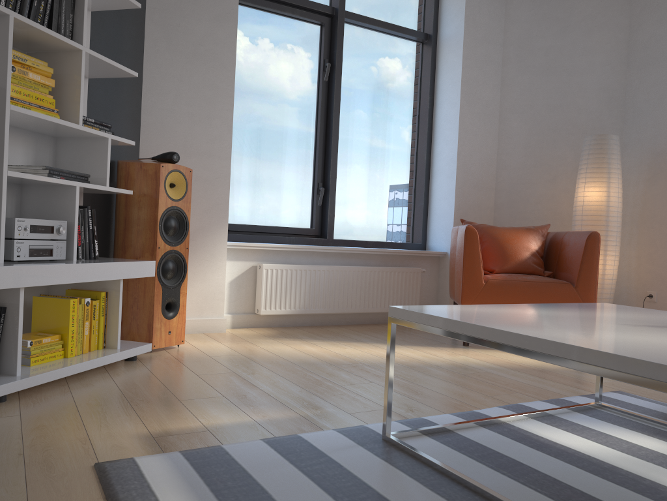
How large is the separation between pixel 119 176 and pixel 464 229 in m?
2.14

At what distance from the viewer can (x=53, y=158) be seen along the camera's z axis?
2829 millimetres

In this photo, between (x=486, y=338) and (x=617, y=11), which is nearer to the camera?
(x=486, y=338)

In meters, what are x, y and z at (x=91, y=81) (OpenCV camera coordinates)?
(-1.30, -0.90, 3.09)

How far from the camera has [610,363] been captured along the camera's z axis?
118cm

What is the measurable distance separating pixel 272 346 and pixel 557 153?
302 centimetres

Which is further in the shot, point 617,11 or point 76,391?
point 617,11

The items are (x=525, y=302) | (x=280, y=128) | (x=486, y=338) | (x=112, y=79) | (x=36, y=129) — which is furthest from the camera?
(x=280, y=128)

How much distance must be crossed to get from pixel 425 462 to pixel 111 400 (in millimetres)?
1219

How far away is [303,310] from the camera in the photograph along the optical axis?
4191 millimetres

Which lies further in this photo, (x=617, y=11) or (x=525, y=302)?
(x=617, y=11)

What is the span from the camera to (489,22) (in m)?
4.91

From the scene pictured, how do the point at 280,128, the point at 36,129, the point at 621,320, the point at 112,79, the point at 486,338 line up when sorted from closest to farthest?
1. the point at 486,338
2. the point at 621,320
3. the point at 36,129
4. the point at 112,79
5. the point at 280,128

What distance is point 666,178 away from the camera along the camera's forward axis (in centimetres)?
443

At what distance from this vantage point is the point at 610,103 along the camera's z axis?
478 cm

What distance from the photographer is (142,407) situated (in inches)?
83.6

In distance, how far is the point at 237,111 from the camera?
4.33 meters

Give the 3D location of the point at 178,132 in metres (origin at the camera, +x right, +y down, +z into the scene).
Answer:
(-0.98, -0.75, 3.65)

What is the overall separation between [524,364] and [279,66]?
2825 mm

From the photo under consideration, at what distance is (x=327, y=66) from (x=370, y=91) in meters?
0.50

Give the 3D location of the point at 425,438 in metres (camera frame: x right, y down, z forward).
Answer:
(0.30, 0.62, 1.90)

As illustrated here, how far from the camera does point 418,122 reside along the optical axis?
5162mm

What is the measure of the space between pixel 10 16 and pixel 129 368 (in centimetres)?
155
